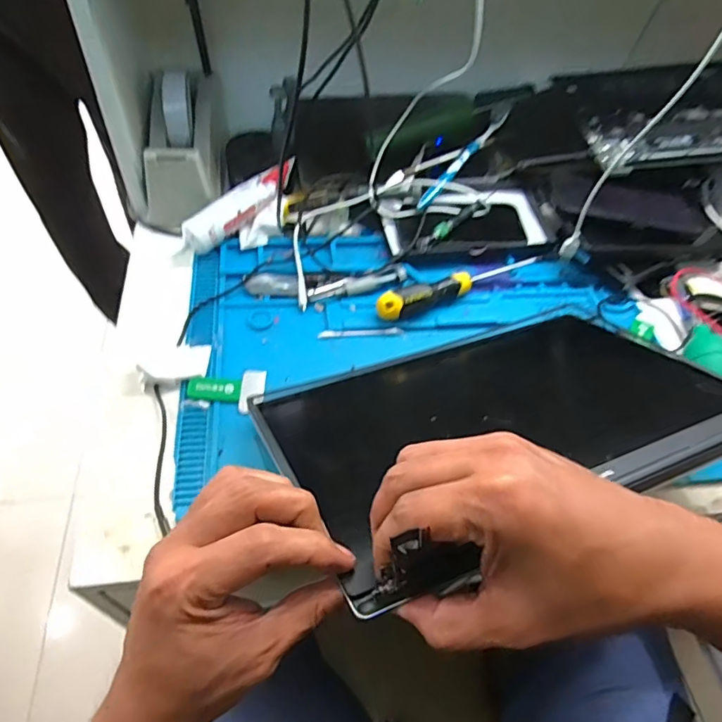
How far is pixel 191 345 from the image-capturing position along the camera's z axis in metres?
0.497

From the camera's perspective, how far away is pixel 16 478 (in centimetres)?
128.3

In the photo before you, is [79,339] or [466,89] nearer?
[466,89]

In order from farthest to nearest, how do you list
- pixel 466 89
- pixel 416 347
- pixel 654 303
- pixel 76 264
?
pixel 76 264, pixel 466 89, pixel 654 303, pixel 416 347

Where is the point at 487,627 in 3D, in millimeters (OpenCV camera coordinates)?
(56, 119, 233)

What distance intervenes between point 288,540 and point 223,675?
70 mm

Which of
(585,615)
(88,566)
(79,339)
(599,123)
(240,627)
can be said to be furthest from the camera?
(79,339)

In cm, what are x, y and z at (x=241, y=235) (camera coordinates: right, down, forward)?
(-13.3, -14.0, 58.3)

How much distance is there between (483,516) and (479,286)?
1.293ft

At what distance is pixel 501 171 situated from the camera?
66.6 cm

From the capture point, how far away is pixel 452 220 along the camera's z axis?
1.936ft

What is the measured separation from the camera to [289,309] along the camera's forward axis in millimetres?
534

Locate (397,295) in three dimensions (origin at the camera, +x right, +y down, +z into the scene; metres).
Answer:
(0.036, -0.065, 0.514)

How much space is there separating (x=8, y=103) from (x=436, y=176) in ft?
2.753

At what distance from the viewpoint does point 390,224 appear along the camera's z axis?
599 millimetres

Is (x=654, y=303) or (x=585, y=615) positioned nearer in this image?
(x=585, y=615)

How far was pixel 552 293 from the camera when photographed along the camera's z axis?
58.0 cm

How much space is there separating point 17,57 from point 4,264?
3.510 ft

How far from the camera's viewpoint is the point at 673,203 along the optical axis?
0.629m

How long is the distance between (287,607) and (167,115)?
0.540 m

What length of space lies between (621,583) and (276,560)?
6.00 inches

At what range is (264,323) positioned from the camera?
521mm

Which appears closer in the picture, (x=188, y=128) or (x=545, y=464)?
(x=545, y=464)
